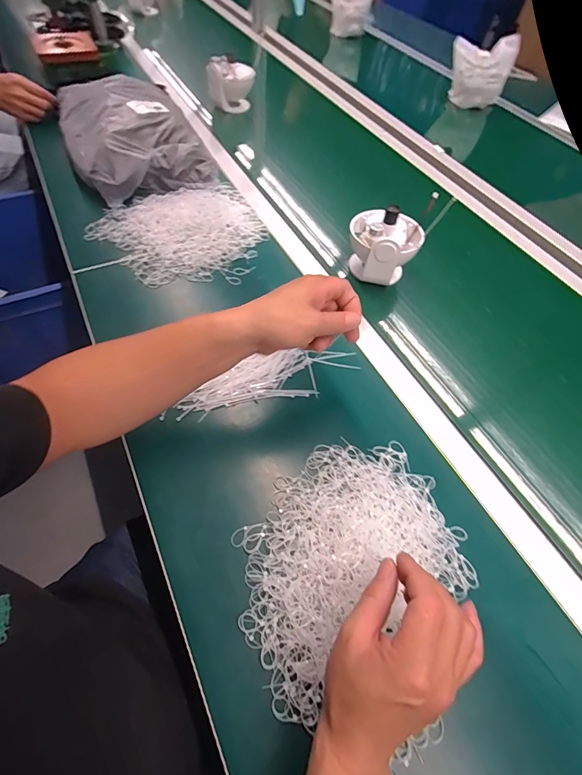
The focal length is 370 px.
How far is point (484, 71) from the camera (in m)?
1.027
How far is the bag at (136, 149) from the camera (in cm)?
77.3
